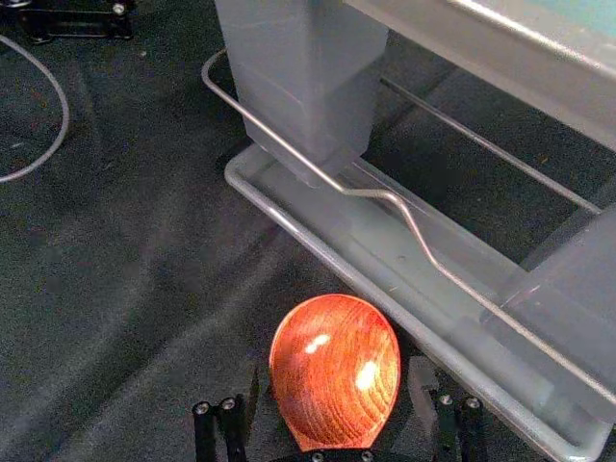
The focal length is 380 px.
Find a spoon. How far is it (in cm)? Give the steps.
Location: (334, 355)
Endpoints: (272, 375), (400, 368)
Size in the image = sqrt((400 - 272)^2 + (375 - 368)^2) = 128 px
True size ≈ 5.9 cm
Depth = focal length * true size / size in the image = 380 * 5.9 / 128 = 17.5 cm
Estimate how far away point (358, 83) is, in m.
0.154
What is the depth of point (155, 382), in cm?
19.3
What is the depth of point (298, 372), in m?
0.178
